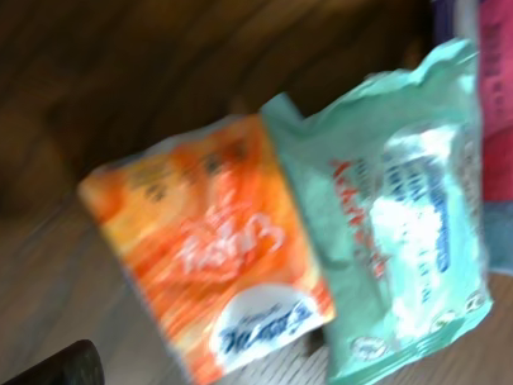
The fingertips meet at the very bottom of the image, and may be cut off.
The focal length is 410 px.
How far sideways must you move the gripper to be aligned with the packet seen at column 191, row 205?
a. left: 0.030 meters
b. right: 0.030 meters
a
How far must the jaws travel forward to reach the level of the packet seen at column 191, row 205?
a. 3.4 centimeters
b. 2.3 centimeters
a
